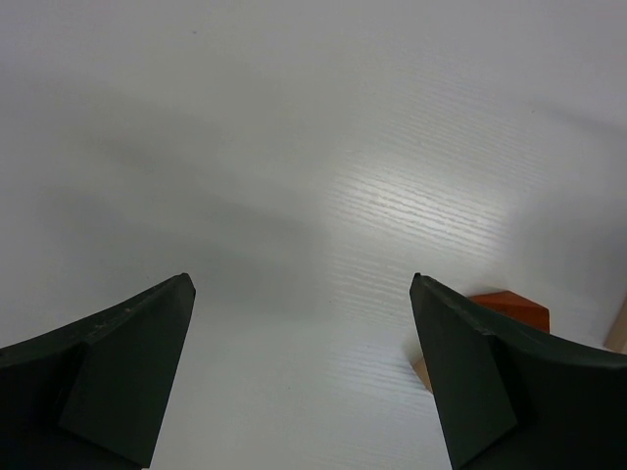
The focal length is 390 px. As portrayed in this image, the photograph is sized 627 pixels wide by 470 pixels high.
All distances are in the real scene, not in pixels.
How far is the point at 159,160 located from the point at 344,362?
18.7 centimetres

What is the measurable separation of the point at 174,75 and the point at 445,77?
175 millimetres

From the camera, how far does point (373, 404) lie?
0.917 feet

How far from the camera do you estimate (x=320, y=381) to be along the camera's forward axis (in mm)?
274

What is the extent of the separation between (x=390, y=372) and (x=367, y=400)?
0.088 ft

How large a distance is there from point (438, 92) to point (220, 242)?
17.6cm

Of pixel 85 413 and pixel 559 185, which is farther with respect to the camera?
pixel 559 185

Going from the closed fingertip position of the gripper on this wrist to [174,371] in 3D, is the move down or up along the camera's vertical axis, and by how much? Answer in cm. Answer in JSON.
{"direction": "down", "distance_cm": 2.7}

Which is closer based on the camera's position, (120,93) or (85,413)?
(85,413)

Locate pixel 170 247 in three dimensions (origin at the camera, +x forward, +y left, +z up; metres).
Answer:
(0.253, 0.097, -0.008)

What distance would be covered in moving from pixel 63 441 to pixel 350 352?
8.54 inches

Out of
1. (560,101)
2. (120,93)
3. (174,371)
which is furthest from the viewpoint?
(560,101)

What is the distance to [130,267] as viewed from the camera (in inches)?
9.96

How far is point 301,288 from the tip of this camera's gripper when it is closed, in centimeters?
11.6

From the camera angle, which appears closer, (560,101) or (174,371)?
(174,371)

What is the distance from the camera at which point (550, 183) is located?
0.268 meters

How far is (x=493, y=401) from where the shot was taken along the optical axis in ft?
0.265

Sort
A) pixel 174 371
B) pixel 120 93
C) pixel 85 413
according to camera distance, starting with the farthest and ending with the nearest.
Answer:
pixel 120 93, pixel 174 371, pixel 85 413

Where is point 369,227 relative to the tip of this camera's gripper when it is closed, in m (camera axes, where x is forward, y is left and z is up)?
(0.113, -0.043, 0.024)

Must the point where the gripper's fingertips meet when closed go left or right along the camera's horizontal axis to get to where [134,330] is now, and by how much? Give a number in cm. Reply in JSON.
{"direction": "left", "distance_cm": 4.1}

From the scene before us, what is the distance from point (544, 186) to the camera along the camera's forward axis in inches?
10.55

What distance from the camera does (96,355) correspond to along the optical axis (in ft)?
0.273

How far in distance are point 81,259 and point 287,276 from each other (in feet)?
0.444

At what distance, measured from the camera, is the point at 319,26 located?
0.243 meters

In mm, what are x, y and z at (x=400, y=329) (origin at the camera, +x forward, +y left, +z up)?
(273, -59, -67)

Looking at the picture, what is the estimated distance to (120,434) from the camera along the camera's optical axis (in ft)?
0.306

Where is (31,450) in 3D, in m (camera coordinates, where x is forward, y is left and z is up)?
(0.068, 0.051, -0.038)
